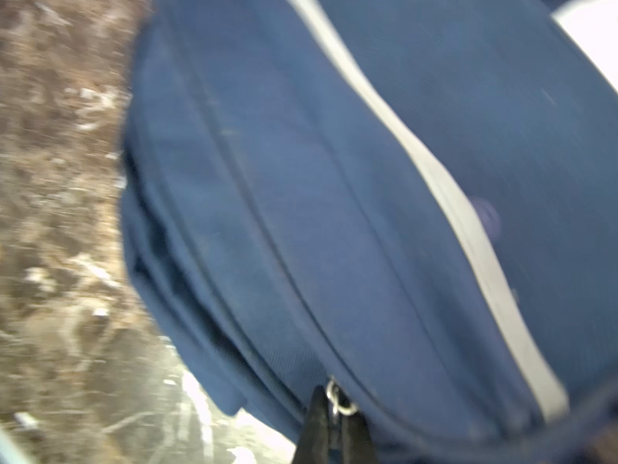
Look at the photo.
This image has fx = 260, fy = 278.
How far is the point at (114, 36) from where the picture was taken, in m? Tell me briefly. It's 0.288 meters away.
Next, the distance between the point at (166, 423) and the point at (168, 436). Measure in m. Tell me briefly. Somewhere around 0.008 meters.
Say whether the point at (317, 445) is located less than 0.2 meters from the camera that shot this. Yes
Relative to the camera, is the point at (58, 198) farther off than the point at (166, 423)? Yes
Where along the depth axis is the point at (136, 402), counting from the camera, in m? Tell me briefly. Maybe 0.204 meters.
Is the point at (62, 315) at less than 0.09 meters from the camera? No
Please report the distance between the lens and the point at (168, 436). Measure in m. Tell me briefly. Maybe 0.196 meters.
